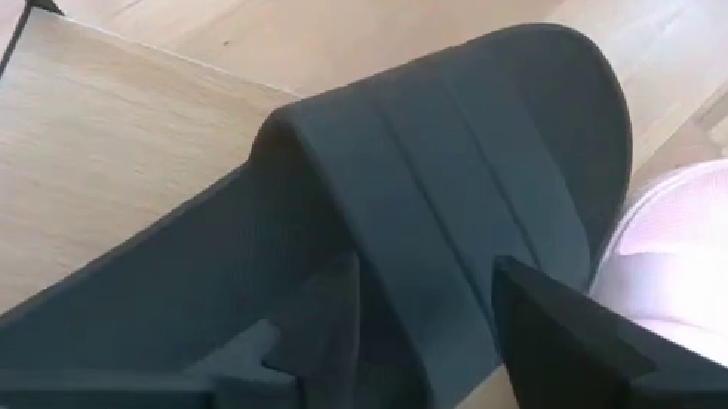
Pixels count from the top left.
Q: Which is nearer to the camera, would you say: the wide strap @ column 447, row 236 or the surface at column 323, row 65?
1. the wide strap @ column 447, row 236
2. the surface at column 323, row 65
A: 1
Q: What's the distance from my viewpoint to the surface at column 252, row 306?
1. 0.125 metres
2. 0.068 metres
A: 1
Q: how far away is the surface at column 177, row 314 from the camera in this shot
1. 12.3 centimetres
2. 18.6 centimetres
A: 1
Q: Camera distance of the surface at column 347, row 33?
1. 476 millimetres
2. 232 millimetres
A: 2
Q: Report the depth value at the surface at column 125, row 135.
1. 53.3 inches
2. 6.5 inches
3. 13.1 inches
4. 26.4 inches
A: 2
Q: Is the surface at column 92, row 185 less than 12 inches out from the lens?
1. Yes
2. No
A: 1
